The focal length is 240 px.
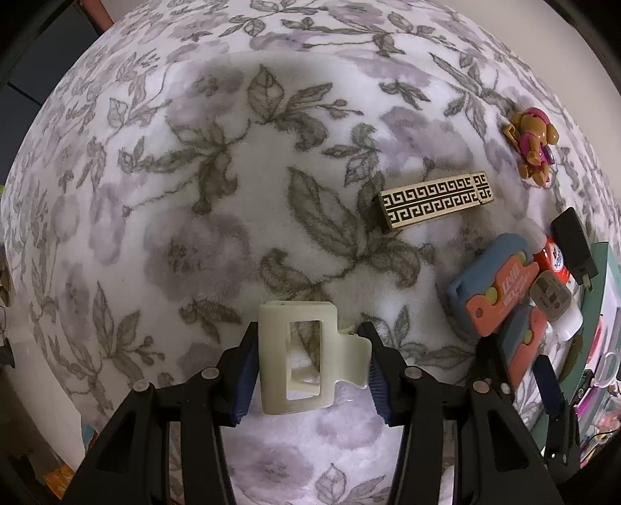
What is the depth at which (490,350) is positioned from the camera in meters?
0.108

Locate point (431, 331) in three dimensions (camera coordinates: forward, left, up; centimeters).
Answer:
(12.1, -7.0, -3.7)

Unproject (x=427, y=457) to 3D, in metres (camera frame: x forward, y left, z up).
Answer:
(0.040, -0.029, -0.047)

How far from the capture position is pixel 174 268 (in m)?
0.121

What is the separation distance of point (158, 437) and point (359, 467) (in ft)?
0.440

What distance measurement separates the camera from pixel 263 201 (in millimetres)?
123

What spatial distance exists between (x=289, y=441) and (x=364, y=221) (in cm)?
13.7

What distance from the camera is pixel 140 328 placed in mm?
120

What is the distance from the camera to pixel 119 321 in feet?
0.393

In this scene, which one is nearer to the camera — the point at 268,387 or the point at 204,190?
the point at 268,387

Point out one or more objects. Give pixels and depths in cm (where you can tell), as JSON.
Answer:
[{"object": "floral cloth", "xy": [193, 194], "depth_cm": 12.3}, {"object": "cream hair clip", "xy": [296, 357]}, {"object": "floral fleece blanket", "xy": [217, 202], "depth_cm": 12.2}]

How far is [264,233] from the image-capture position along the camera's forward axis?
12.2cm

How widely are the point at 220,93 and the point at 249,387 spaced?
0.175m

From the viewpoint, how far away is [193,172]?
4.84 inches

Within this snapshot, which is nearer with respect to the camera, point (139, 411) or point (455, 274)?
point (139, 411)

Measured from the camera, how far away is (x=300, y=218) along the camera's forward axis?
12.2 centimetres

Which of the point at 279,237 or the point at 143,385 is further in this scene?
the point at 279,237

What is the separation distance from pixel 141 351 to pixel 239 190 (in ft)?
0.391
